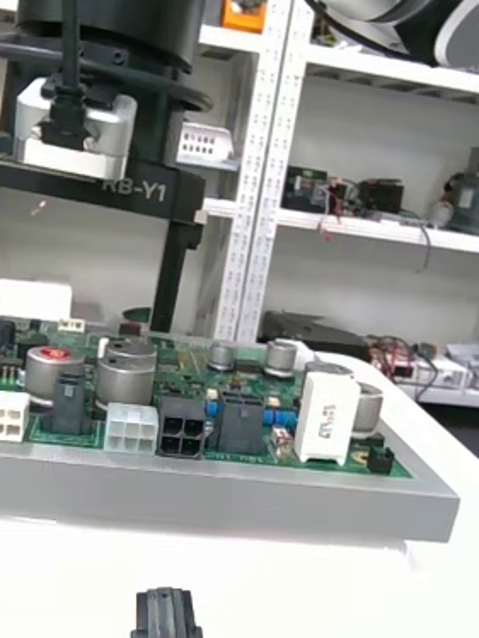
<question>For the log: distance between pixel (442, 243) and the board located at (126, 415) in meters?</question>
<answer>2.61 meters</answer>
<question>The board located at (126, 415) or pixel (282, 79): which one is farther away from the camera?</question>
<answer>Pixel (282, 79)</answer>
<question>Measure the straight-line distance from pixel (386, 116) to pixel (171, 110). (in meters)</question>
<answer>2.79 meters</answer>
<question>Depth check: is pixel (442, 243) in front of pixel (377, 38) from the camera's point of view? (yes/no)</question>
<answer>No</answer>
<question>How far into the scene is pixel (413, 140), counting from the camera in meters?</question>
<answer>2.97 meters</answer>
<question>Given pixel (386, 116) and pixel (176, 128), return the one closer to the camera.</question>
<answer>Pixel (176, 128)</answer>
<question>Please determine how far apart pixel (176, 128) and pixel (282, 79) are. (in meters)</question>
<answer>2.19 meters</answer>
